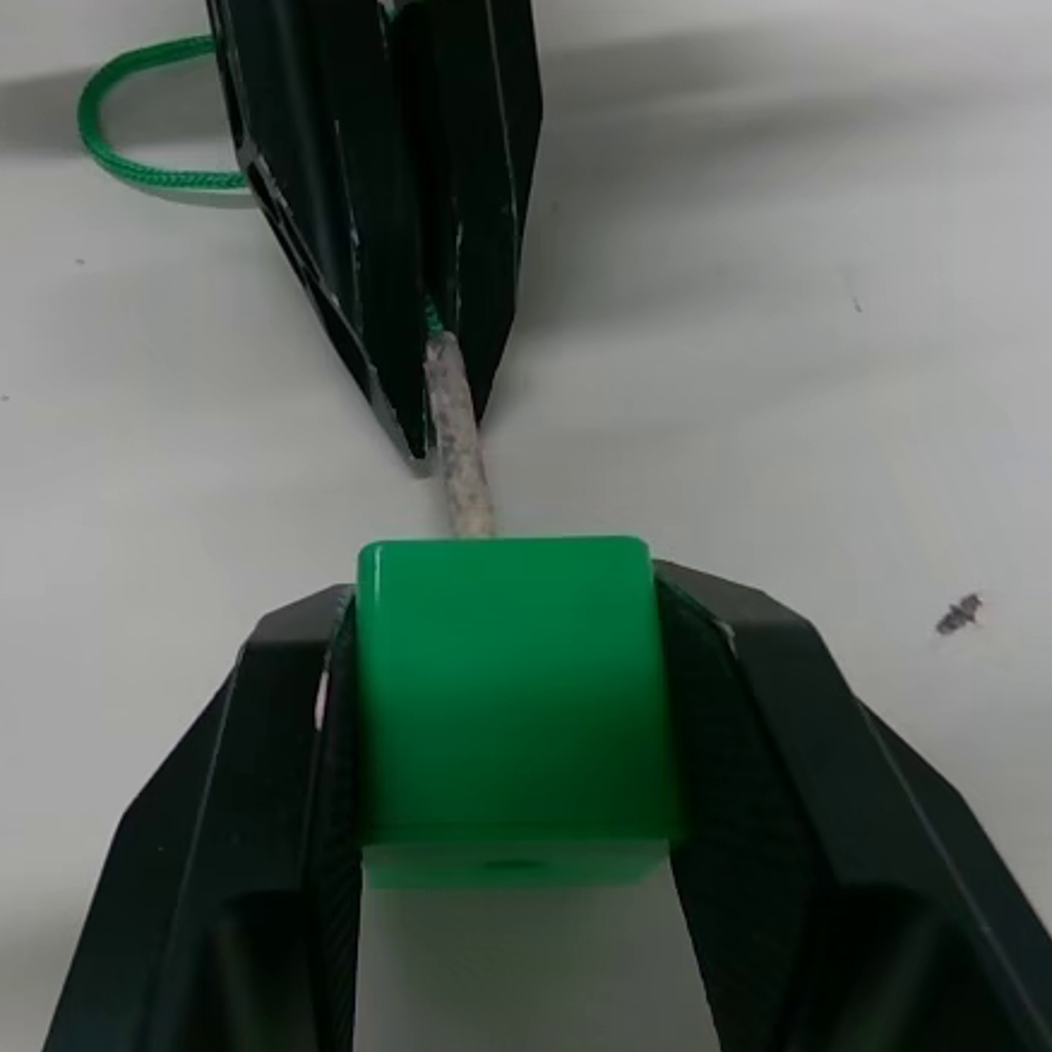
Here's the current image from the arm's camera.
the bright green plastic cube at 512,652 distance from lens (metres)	0.08
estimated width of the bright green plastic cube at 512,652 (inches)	1
